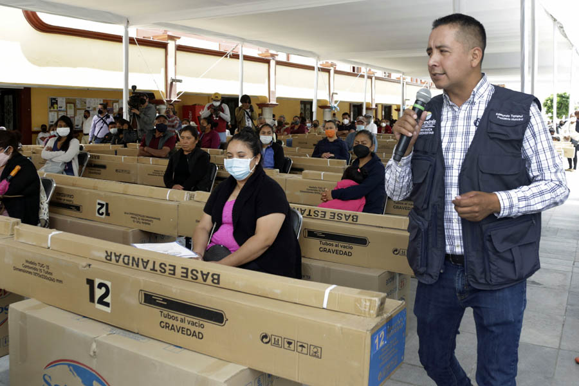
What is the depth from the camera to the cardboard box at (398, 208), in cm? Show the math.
Opposite edges: (386, 205), (411, 208)
Real size across the view ≈ 24.8 cm
Size in pixels = sqrt((411 - 386)^2 + (208 - 205)^2) = 25 px
Focal length ≈ 560 px
Depth = focal length * real size / size in pixels = 560 * 24.8 / 25 = 555.5 cm
